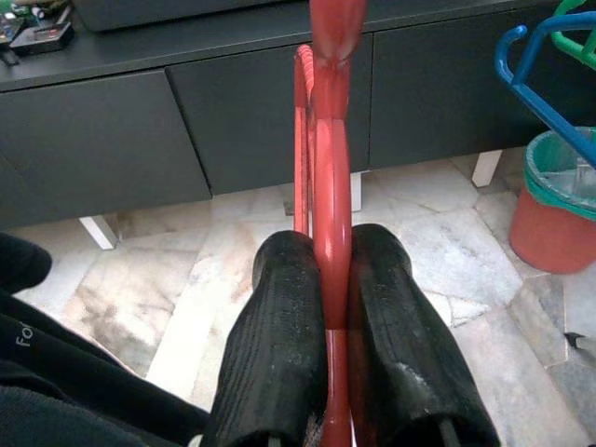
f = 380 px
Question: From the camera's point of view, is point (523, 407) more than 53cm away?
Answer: yes

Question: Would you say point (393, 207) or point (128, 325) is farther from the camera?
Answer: point (393, 207)

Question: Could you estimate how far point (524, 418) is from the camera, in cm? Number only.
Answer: 70.8

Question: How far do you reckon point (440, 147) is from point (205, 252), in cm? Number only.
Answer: 65.6

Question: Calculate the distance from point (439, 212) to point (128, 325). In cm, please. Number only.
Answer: 85.6

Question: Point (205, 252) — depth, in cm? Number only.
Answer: 103.7

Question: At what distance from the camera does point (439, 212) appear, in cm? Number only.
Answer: 104.6

